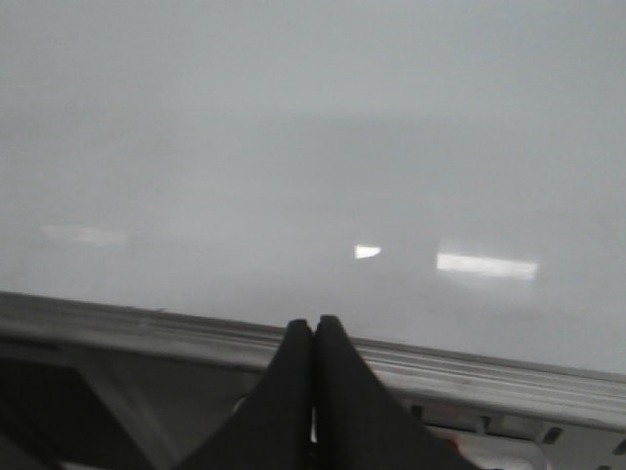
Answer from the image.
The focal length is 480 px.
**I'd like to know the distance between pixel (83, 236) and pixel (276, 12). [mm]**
130 millimetres.

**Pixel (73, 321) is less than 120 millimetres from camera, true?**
No.

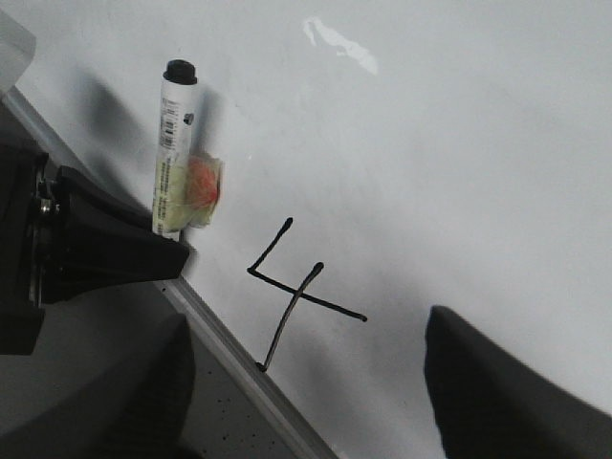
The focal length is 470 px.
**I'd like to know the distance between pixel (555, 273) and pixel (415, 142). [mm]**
74 millimetres.

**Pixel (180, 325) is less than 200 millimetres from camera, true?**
Yes.

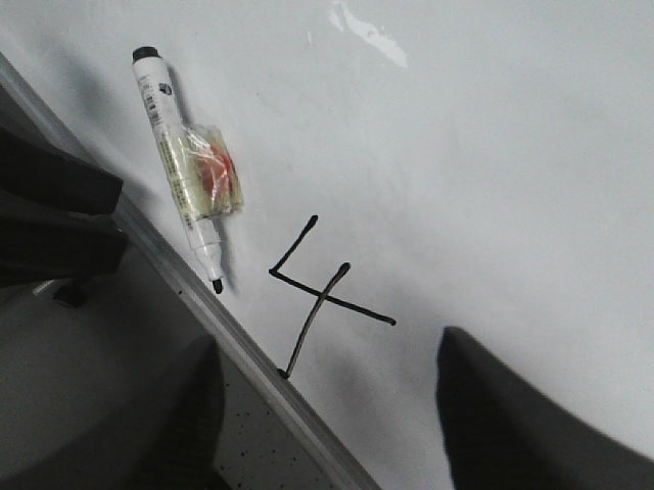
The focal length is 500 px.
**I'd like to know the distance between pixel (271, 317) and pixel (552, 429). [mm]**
206 millimetres.

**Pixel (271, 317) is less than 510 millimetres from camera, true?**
Yes.

